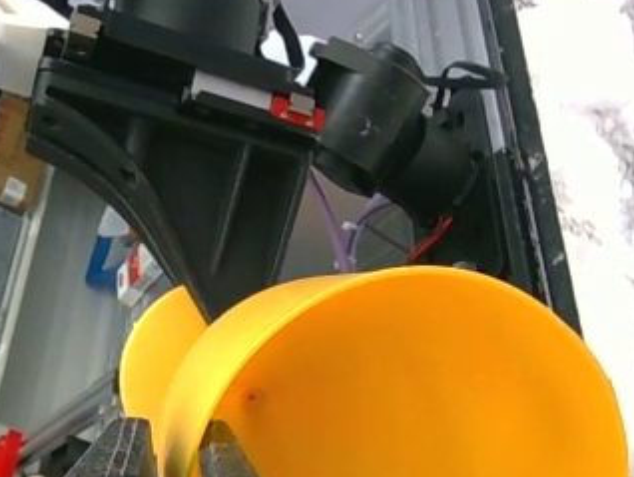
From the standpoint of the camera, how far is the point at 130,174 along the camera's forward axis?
27.4 cm

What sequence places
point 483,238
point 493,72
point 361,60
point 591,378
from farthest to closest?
point 493,72
point 483,238
point 361,60
point 591,378

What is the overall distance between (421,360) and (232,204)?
124mm

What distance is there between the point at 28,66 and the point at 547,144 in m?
0.387

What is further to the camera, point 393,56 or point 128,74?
point 393,56

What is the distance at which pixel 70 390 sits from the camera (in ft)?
7.953

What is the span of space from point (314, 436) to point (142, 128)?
0.447ft

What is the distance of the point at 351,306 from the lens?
0.172m

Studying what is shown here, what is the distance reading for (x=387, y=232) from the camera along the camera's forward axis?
2.140 ft

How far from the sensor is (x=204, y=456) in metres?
0.114

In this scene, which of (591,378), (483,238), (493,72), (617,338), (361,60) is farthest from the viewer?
(493,72)

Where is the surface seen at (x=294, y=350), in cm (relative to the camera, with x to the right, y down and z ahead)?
(-0.5, 2.6, 18.0)

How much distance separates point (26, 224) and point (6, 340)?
1.508 ft

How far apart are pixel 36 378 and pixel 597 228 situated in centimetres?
216.9

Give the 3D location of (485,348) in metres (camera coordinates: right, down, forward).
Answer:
(0.037, 0.024, 0.177)

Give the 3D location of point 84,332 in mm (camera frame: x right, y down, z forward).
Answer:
(-797, 318, 2600)

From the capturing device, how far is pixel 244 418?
0.592 ft

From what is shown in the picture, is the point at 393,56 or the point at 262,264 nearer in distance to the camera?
the point at 262,264

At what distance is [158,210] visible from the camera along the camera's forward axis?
27.3 centimetres

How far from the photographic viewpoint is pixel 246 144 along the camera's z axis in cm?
28.4

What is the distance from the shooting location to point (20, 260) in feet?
7.631

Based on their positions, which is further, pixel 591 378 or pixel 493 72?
pixel 493 72
